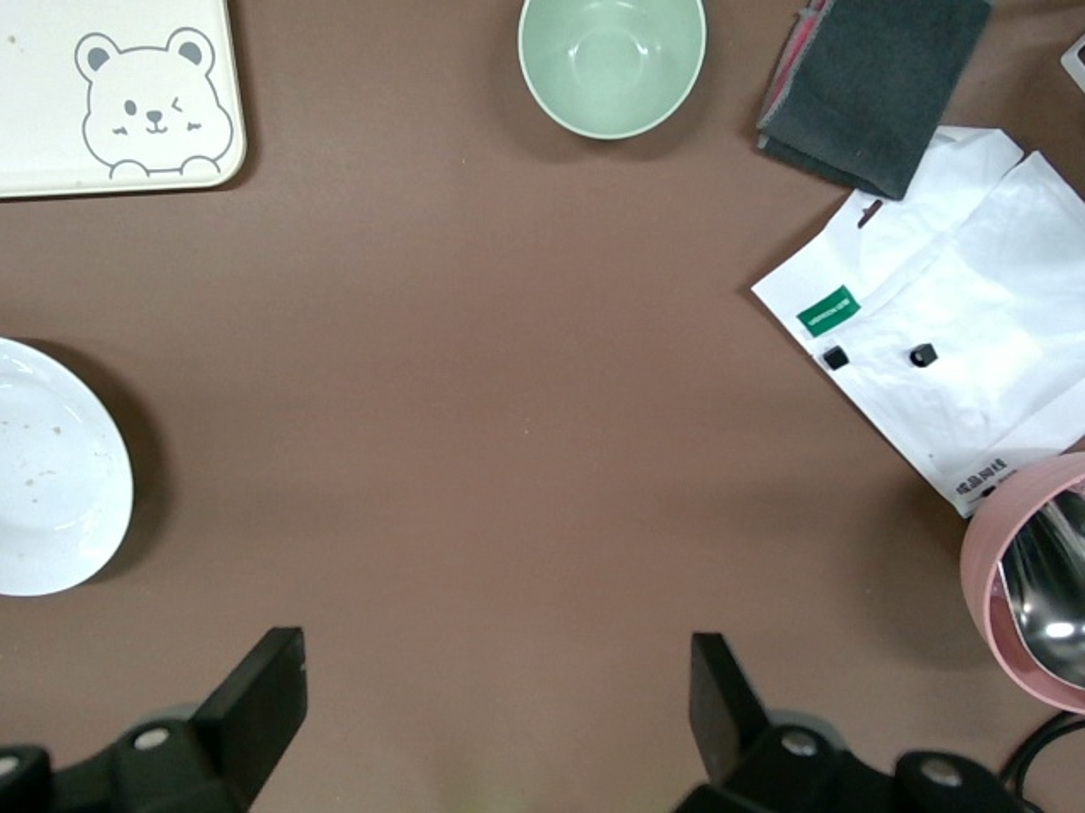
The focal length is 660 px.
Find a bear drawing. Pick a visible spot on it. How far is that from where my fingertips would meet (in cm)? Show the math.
Where the fingertips would meet: pixel (503, 647), depth ~ 16.4 cm
Bear drawing: pixel (156, 119), depth ~ 49.0 cm
Forward = object depth - fingertip depth = 49.0 - 16.4 = 32.6 cm
Right of the fingertips ~ -28.3 cm
Down from the fingertips ~ -27.8 cm
Straight-line distance = sqrt(forward**2 + right**2 + down**2) = sqrt(32.6**2 + (-28.3)**2 + (-27.8)**2) = 51.3 cm
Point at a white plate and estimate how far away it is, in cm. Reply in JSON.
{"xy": [65, 470], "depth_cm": 55.6}
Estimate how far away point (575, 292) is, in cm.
51.0
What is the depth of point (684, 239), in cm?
49.7
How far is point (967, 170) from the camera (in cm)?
47.3
